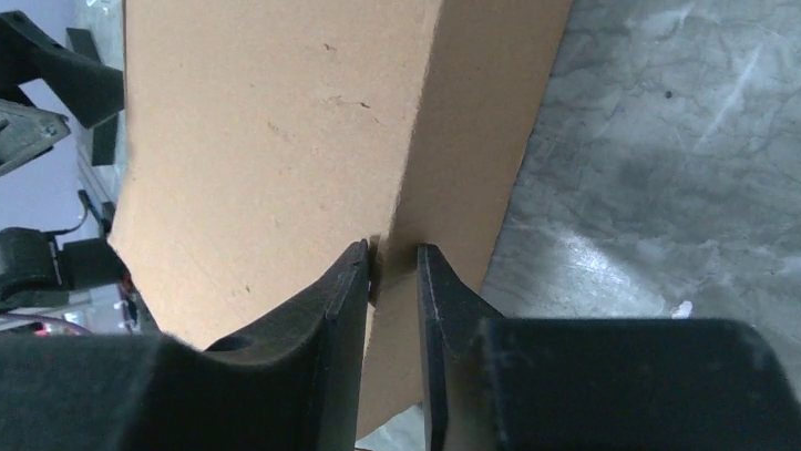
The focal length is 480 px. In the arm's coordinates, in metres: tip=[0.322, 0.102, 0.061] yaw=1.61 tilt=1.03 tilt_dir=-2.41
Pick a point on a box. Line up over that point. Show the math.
Box: at (339, 50)
Where the gripper would land: (470, 234)
Error right in the picture ~ -0.016 m
Error up in the picture ~ 0.062 m
Picture right, in the arm's axes = (cos(yaw), sin(yaw)) = (cos(1.61), sin(1.61)) = (-0.039, 0.999)
Picture up, in the arm's axes = (-sin(yaw), cos(yaw)) = (-0.999, -0.039)
Move = error right * picture right + error up * picture up = -0.016 * (-0.039, 0.999) + 0.062 * (-0.999, -0.039) = (-0.061, -0.018) m
Target = tip + move = (0.322, 0.102) + (-0.061, -0.018) = (0.261, 0.084) m
Distance to move = sqrt((-0.061)**2 + (-0.018)**2) = 0.064 m
Lined up to begin with (within 0.02 m)? 0.064 >= 0.02, so no
